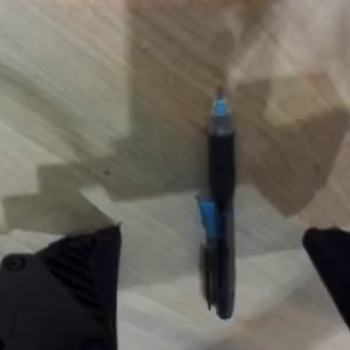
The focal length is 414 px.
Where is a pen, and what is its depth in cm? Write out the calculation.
Position in the image: (219, 205)
Edges: (198, 203), (233, 203)
Size in pixels = 233 - 198 = 35 px
Actual size ≈ 1.6 cm
Distance from the camera = focal length · actual size / size in pixels = 414 · 1.6 / 35 = 18.9 cm
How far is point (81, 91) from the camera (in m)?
0.16
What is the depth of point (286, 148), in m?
0.19
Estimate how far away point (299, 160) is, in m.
0.20
